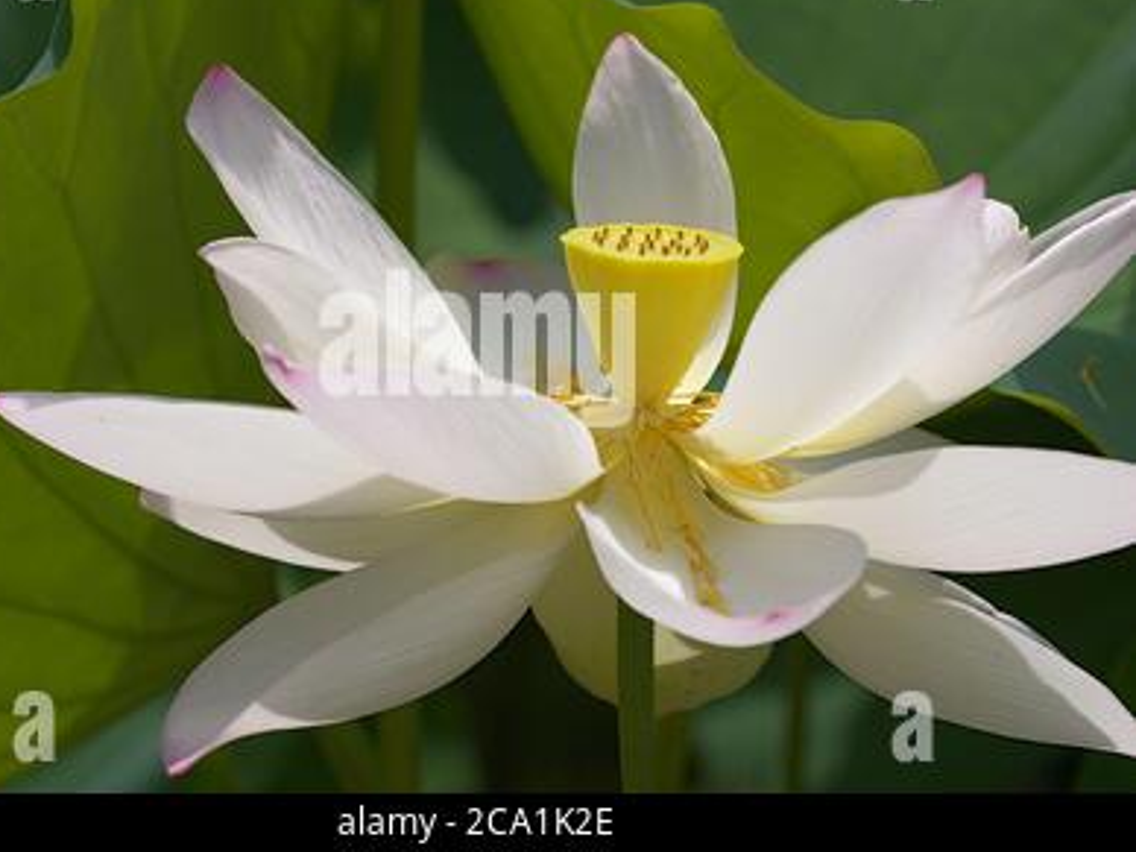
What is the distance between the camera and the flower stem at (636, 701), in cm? about 56 cm
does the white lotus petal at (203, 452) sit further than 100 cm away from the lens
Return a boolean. false
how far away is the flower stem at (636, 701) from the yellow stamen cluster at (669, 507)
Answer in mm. about 33 mm
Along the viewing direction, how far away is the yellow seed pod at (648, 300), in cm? about 57 cm
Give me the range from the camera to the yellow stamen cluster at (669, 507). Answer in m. about 0.57 m
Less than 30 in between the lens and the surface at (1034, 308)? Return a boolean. true
